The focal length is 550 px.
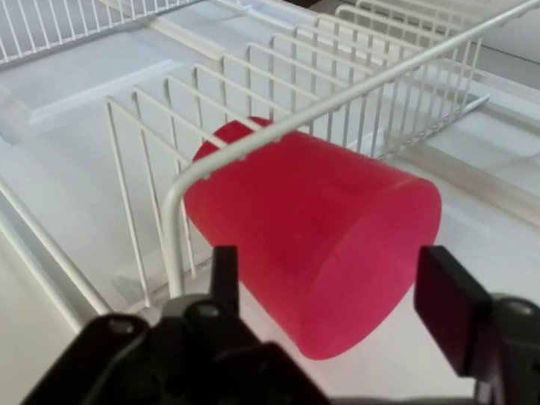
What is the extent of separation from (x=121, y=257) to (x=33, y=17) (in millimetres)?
394

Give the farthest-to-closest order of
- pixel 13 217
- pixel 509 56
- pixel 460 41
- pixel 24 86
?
1. pixel 509 56
2. pixel 24 86
3. pixel 13 217
4. pixel 460 41

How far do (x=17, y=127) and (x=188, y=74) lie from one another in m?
0.144

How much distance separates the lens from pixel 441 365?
0.799ft

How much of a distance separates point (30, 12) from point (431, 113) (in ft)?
1.438

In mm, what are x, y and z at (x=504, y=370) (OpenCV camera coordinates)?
(40, 29, 97)

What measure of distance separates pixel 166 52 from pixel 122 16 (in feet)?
0.322

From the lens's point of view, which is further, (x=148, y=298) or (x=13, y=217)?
(x=13, y=217)

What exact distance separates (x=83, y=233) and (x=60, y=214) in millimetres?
25

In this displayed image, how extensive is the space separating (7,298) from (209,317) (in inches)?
7.57

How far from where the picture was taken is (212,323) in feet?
0.382

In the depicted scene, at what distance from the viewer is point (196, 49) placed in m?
0.496

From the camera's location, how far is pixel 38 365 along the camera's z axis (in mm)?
237

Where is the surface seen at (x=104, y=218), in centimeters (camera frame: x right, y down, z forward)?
(-9.9, 1.0, 32.0)

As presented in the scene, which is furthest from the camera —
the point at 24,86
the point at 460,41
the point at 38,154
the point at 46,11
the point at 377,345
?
the point at 46,11

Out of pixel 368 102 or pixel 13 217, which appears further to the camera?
pixel 368 102

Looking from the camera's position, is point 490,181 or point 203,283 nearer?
point 203,283

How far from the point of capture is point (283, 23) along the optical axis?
526mm

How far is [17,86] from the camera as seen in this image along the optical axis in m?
0.454

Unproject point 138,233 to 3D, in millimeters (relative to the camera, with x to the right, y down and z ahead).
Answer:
(-76, 18, 309)

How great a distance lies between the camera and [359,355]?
247 millimetres

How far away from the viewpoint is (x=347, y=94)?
0.175 m

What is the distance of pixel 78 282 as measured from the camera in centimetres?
27.2
